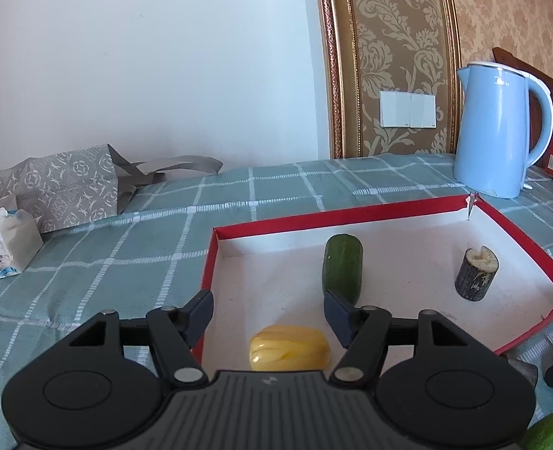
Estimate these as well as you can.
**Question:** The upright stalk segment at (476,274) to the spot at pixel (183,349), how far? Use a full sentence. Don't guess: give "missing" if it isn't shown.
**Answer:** The estimated distance from the spot at pixel (183,349) to the upright stalk segment at (476,274) is 21.5 centimeters.

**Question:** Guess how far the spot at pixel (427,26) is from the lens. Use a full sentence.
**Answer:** The estimated depth of the spot at pixel (427,26) from the camera is 48.6 centimeters.

